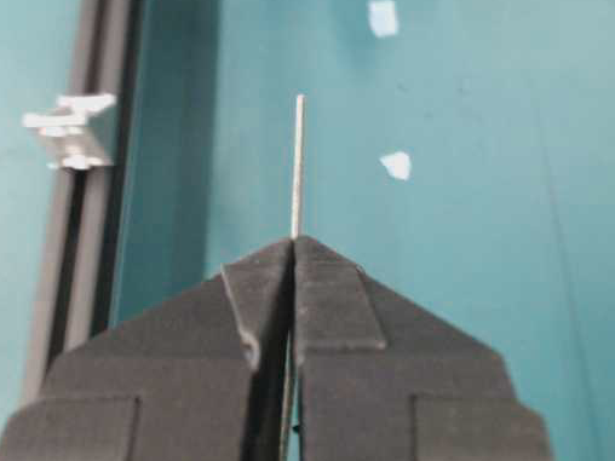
[INFO] point [413, 40] camera range: 33.1 cm.
[INFO] point [223, 23] distance from viewpoint: 34.3 cm.
[INFO] point [414, 447] depth from viewpoint: 7.0 cm.
[INFO] point [350, 299] camera range: 10.7 cm.
[INFO] point [0, 12] camera depth: 35.7 cm.
